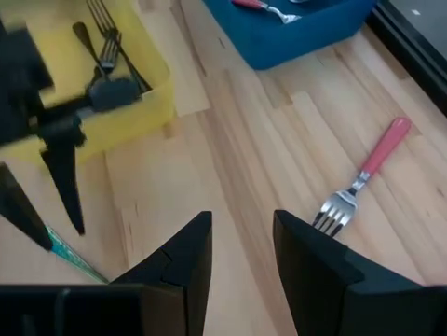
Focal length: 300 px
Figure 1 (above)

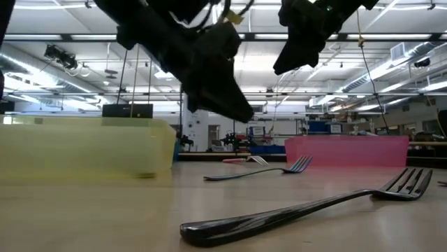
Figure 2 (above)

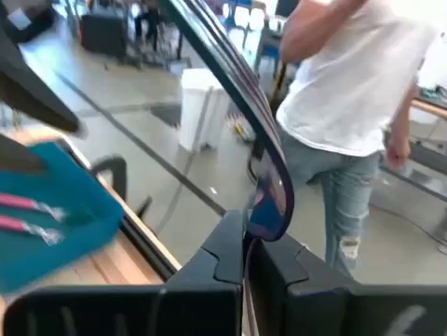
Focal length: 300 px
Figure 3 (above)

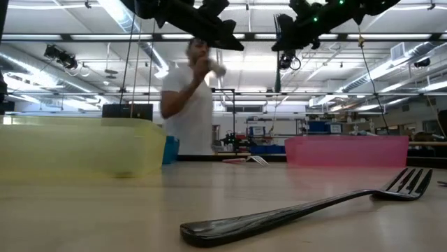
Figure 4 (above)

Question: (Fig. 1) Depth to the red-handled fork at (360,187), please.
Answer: roughly 30.4cm

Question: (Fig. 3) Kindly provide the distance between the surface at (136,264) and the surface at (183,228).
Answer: roughly 129.3cm

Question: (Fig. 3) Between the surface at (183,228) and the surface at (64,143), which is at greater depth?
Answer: the surface at (183,228)

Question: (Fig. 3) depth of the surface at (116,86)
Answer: roughly 349.0cm

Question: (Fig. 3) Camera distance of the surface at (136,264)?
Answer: roughly 45.9cm

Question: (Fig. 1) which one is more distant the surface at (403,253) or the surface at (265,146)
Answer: the surface at (265,146)

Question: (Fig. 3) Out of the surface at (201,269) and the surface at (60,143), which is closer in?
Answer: the surface at (201,269)

